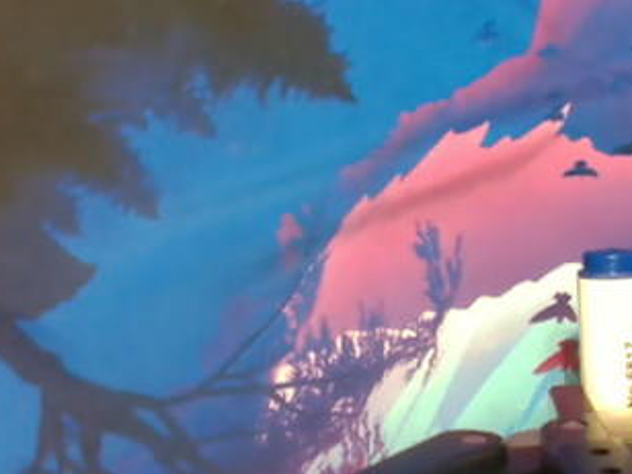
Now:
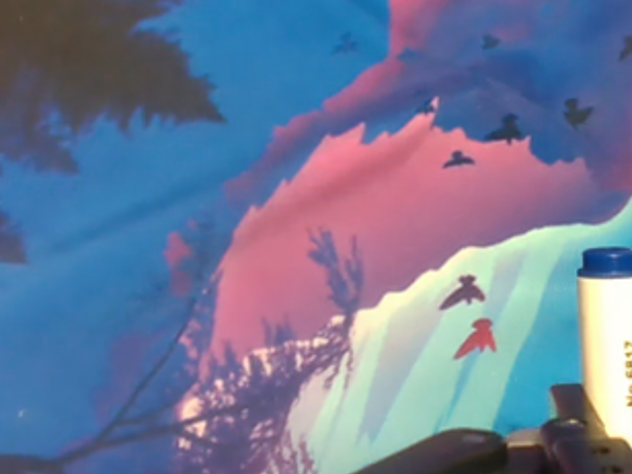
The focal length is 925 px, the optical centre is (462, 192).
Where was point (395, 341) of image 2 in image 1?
[479, 346]
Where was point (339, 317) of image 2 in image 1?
[431, 312]
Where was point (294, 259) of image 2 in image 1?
[398, 250]
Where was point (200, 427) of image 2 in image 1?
[289, 393]
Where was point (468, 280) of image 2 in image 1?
[564, 298]
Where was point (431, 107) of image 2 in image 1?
[561, 115]
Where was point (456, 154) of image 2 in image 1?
[579, 164]
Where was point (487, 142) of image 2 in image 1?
[614, 156]
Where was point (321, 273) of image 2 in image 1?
[421, 268]
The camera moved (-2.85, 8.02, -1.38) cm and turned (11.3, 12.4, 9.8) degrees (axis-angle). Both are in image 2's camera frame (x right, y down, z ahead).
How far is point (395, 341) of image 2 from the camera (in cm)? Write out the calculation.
In image 1: (479, 346)
Lens distortion: small
With the camera's turn undone = (479, 346) rotated by (-11.3, -12.4, -9.8) degrees = (317, 559)
Parallax in y = 559 - 341 = 218 px
Pixels from centre = 559 - 192 = 367 px
Depth = (focal length * move down - pixels from centre * move ahead) / parallax = (925 * 8.02 - 367 * (-1.38)) / 218 = (7418.5 - (-506.46)) / 218 = 7924.96 / 218 = 36.4 cm
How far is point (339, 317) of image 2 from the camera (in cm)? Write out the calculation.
In image 1: (431, 312)
Lens distortion: small
With the camera's turn undone = (431, 312) rotated by (-11.3, -12.4, -9.8) degrees = (259, 533)
Parallax in y = 533 - 317 = 216 px
Pixels from centre = 533 - 192 = 341 px
Depth = (focal length * move down - pixels from centre * move ahead) / parallax = (925 * 8.02 - 341 * (-1.38)) / 216 = (7418.5 - (-470.58)) / 216 = 7889.08 / 216 = 36.5 cm
